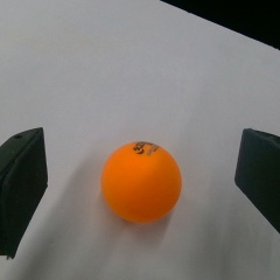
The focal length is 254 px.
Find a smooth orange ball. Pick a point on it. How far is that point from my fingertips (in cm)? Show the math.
Where the fingertips would meet: at (138, 144), depth ≈ 11.2 cm
Smooth orange ball: at (142, 180), depth ≈ 11.2 cm
Ahead = object depth - fingertip depth = 11.2 - 11.2 = 0.0 cm
Right of the fingertips ≈ 0.2 cm
Down from the fingertips ≈ 1.6 cm
Straight-line distance = √(ahead² + right² + down²) = √(0.0² + 0.2² + 1.6²) = 1.6 cm
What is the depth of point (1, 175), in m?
0.07
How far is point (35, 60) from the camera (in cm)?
18.8
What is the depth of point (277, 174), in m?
0.08
